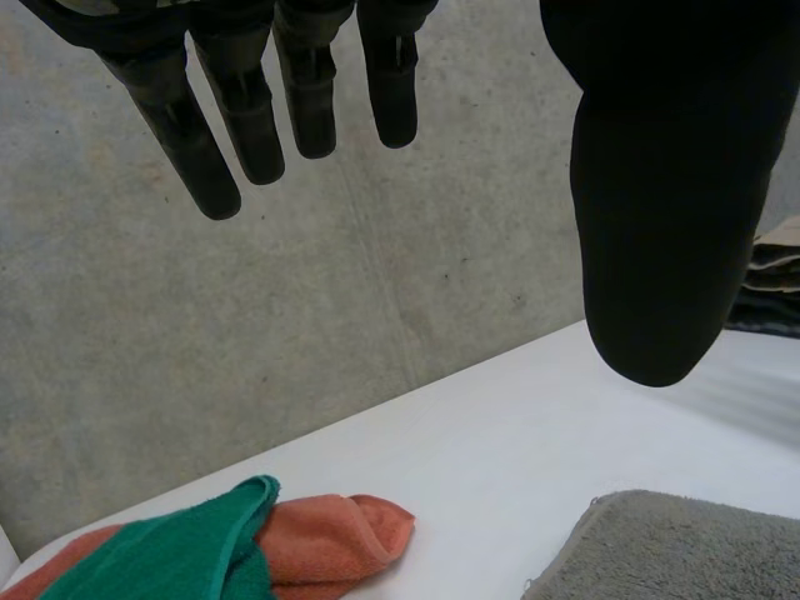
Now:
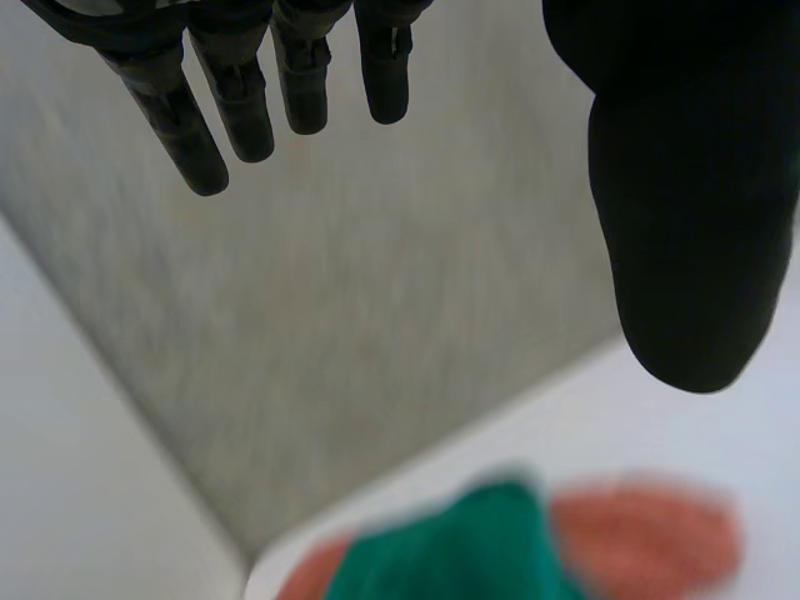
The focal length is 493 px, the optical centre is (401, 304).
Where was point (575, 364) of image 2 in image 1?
[386, 395]
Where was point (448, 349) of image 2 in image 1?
[268, 365]
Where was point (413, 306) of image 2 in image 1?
[241, 322]
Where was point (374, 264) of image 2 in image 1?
[209, 277]
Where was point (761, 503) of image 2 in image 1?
[446, 514]
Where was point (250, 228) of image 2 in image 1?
[92, 224]
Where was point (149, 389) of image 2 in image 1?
out of view
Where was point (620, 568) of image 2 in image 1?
[308, 552]
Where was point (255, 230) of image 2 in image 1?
[97, 227]
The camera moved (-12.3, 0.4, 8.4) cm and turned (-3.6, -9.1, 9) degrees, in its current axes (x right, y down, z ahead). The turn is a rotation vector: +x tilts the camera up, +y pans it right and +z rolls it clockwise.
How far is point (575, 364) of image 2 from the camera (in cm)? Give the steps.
Match in image 1: (386, 395)
Lens distortion: small
With the camera's turn undone = (386, 395) rotated by (3.6, 9.1, -9) degrees = (476, 359)
Shift in x = 476 - 575 = -99 px
Pixels from centre = 476 - 401 = 75 px
Depth = (focal length × move right - pixels from centre × move ahead) / shift = (493 × (-12.3) - 75 × 8.4) / (-99) = (-6063.9 - 630) / (-99) = -6693.9 / (-99) = 67.6 cm
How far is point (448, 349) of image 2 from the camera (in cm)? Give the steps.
Match in image 1: (268, 365)
Lens distortion: small
With the camera's turn undone = (268, 365) rotated by (3.6, 9.1, -9) degrees = (358, 346)
Shift in x = 358 - 448 = -90 px
Pixels from centre = 358 - 401 = -43 px
Depth = (focal length × move right - pixels from centre × move ahead) / shift = (493 × (-12.3) - (-43) × 8.4) / (-90) = (-6063.9 - (-361.2)) / (-90) = -5702.7 / (-90) = 63.4 cm
